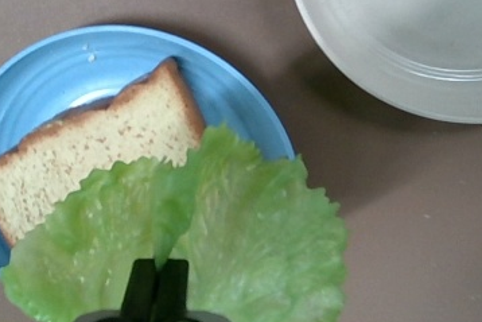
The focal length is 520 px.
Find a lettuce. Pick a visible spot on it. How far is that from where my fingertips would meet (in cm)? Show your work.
Where the fingertips would meet: pixel (163, 292), depth ~ 16.4 cm
Lettuce: pixel (261, 237), depth ~ 16.1 cm
Forward = object depth - fingertip depth = 16.1 - 16.4 = -0.3 cm
Right of the fingertips ~ 3.1 cm
Down from the fingertips ~ -1.8 cm
Distance = sqrt(forward**2 + right**2 + down**2) = sqrt((-0.3)**2 + 3.1**2 + (-1.8)**2) = 3.6 cm
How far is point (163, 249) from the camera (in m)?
0.154
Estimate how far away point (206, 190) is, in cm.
16.4
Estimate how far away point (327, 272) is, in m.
0.165
